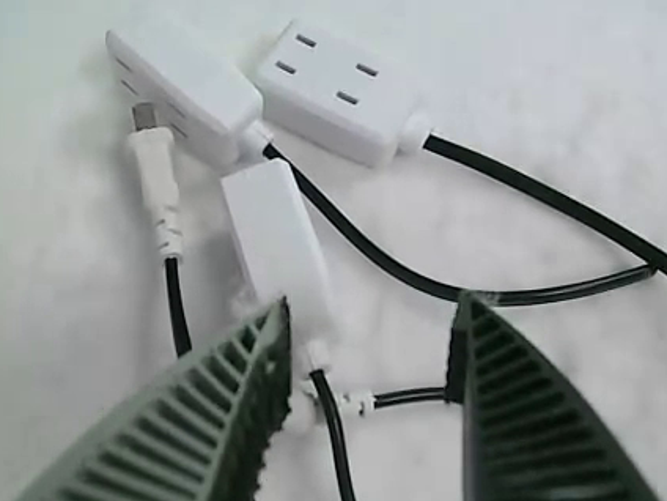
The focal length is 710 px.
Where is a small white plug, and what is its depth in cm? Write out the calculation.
Pixel: (332, 93)
Edges: (264, 59), (426, 137)
Size in pixels = √((426 − 264)² + (137 − 59)²) = 180 px
Real size ≈ 4.9 cm
Distance = focal length × real size / size in pixels = 710 × 4.9 / 180 = 19.3 cm
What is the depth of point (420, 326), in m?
0.180
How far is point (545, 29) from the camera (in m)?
0.218
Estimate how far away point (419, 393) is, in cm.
17.1
